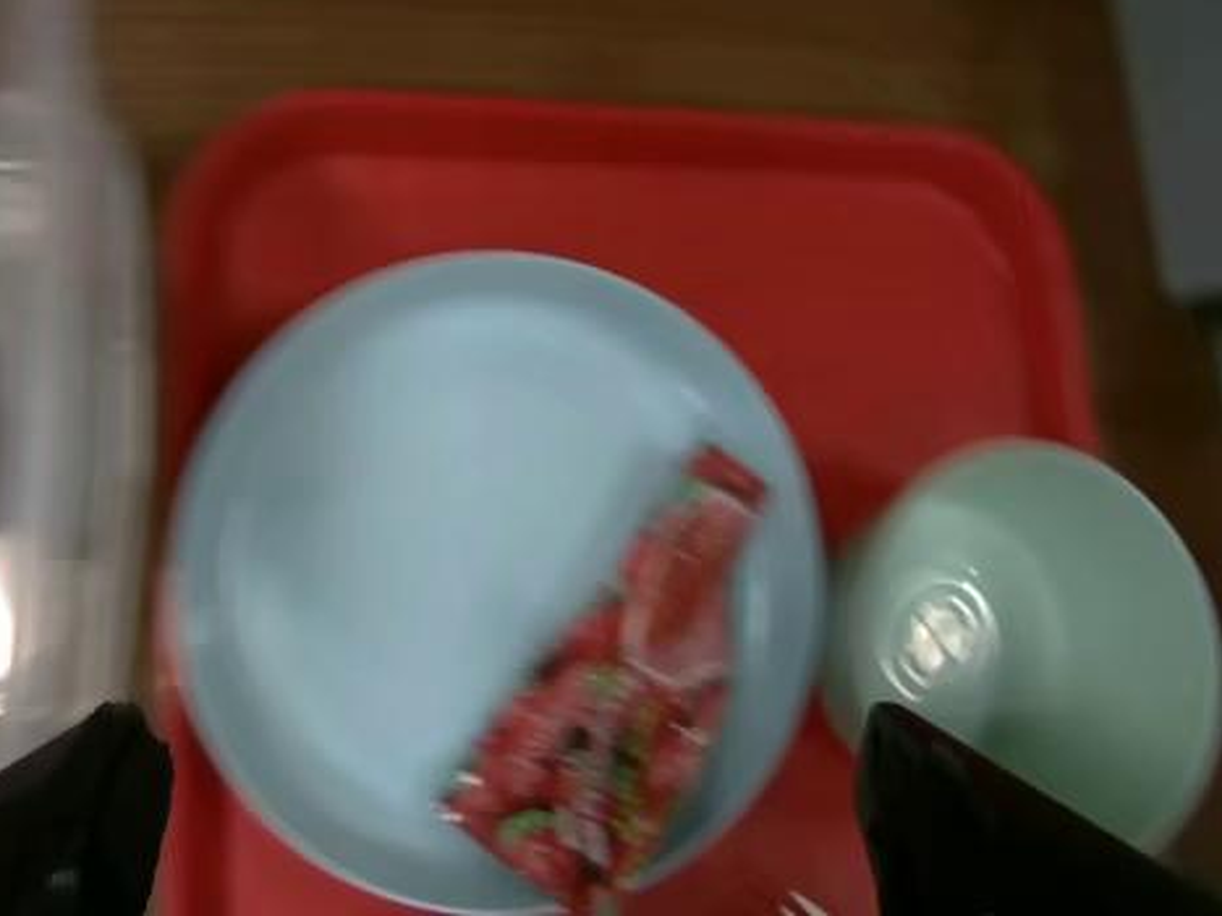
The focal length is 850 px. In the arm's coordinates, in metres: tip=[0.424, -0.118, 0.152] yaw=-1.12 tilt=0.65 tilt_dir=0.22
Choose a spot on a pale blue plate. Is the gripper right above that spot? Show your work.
Pale blue plate: pixel (412, 501)
Spot straight below the gripper: (416, 652)
Error right in the image ≈ -0.003 m
Error up in the image ≈ 0.045 m
Image right, in the arm's axes = (cos(yaw), sin(yaw)) = (cos(-1.12), sin(-1.12)) = (0.436, -0.900)
Image up, in the arm's axes = (-sin(yaw), cos(yaw)) = (0.900, 0.436)
Move = error right × image right + error up × image up = -0.003 × (0.436, -0.900) + 0.045 × (0.900, 0.436) = (0.039, 0.022) m
Goal = tip + move = (0.424, -0.118) + (0.039, 0.022) = (0.463, -0.096) m
Distance to move = √(0.039² + 0.022²) = 0.045 m
Lined up (within 0.02 m)? 0.045 ≥ 0.02, so no
